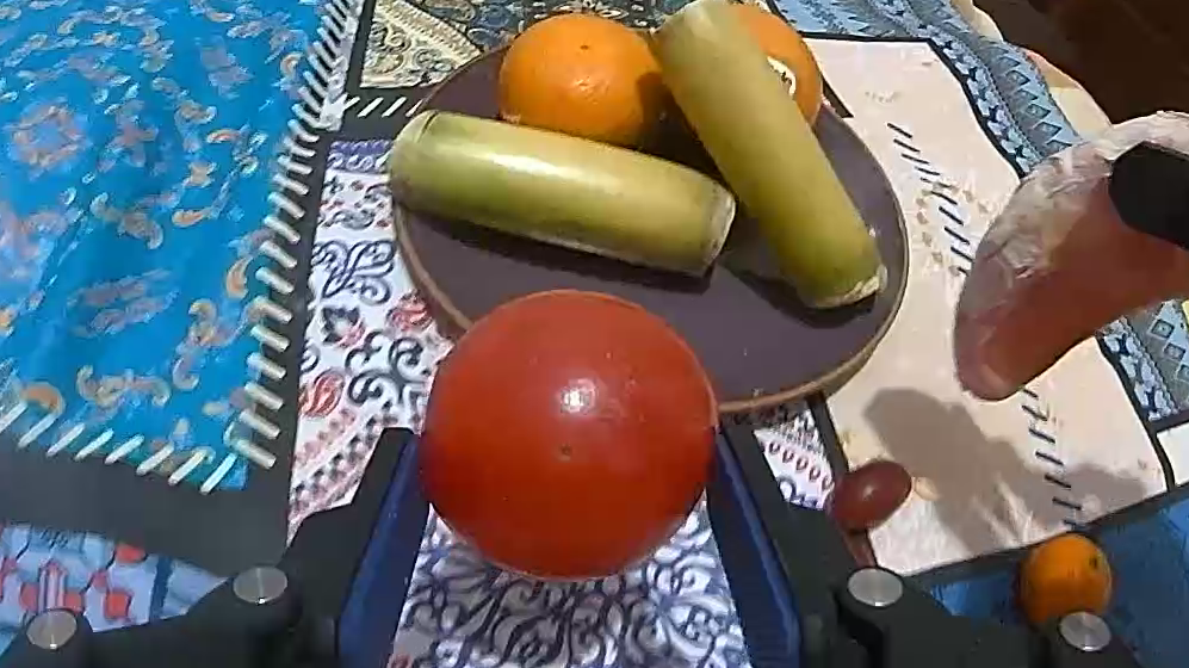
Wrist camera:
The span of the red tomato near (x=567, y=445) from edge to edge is 44 mm.
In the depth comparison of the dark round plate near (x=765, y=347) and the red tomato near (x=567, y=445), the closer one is the red tomato.
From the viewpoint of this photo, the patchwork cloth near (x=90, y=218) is 217 mm away.
